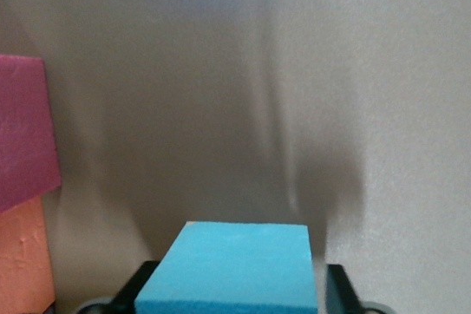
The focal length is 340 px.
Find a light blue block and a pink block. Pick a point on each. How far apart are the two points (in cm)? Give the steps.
Light blue block: pixel (228, 297), depth ~ 10.7 cm
Pink block: pixel (22, 167), depth ~ 13.6 cm
Gap across the image ~ 9.6 cm
Depth gap = 13.6 - 10.7 = 2.9 cm
Straight-line distance = sqrt(gap across the image**2 + depth gap**2) = sqrt(9.6**2 + 2.9**2) = 10.0 cm
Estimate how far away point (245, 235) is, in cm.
14.9
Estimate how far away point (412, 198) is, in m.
0.15
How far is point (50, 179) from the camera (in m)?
0.15
